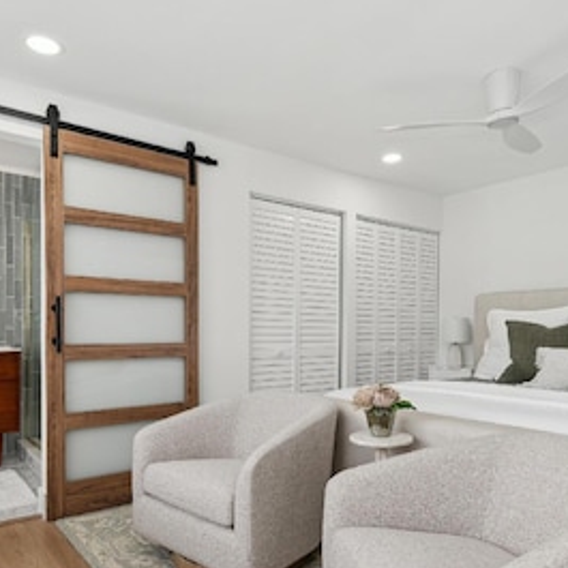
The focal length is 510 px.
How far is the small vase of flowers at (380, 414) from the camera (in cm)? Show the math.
Edge pixels: (353, 395), (394, 431)
True size ≈ 23.2 cm
Apparent size = √((394 − 353)² + (431 − 395)²) = 55 px
Distance from the camera = focal length × true size ÷ apparent size = 510 × 23.2 ÷ 55 = 215.1 cm
